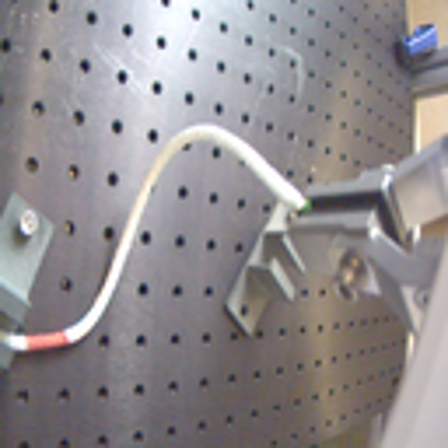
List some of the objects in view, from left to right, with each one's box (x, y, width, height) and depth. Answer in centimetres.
gray metal bracket: [0, 196, 52, 172]; 18.3 cm
gray metal bracket: [228, 203, 76, 133]; 26.7 cm
blue plastic part: [402, 24, 36, 32]; 40.9 cm

